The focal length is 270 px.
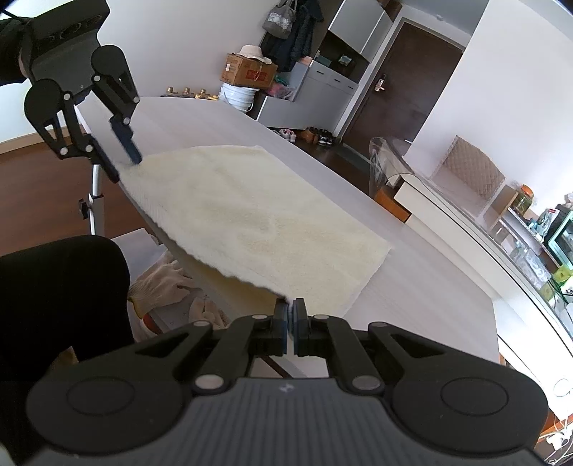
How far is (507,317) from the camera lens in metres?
0.387

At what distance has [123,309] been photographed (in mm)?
373

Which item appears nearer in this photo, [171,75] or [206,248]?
[206,248]

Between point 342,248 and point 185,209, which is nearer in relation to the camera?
point 185,209

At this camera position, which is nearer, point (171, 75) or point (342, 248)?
point (342, 248)

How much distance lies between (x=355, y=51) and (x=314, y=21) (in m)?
0.821

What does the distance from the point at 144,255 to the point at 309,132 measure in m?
2.689

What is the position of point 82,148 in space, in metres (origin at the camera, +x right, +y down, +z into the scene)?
(-0.196, -0.090, 0.189)

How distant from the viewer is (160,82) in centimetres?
156.2

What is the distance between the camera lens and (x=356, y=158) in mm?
3316

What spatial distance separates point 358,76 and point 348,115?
23.11 inches

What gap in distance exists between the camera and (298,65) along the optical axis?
7.044 ft

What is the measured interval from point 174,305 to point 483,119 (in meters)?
2.006

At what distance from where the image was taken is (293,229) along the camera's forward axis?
0.875ft

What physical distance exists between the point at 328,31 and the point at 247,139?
2.488 meters

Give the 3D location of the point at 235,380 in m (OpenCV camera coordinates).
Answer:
(-0.012, 0.033, 0.057)

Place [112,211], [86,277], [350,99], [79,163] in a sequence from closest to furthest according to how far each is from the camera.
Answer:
[86,277] → [112,211] → [79,163] → [350,99]

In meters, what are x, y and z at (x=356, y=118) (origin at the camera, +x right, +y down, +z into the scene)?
(0.985, -1.719, 3.325)

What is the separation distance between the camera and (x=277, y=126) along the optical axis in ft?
8.208

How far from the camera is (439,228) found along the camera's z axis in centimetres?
43.0

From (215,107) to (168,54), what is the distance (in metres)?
1.521

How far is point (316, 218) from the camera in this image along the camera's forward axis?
306 millimetres

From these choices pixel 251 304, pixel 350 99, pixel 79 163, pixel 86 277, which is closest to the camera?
pixel 251 304
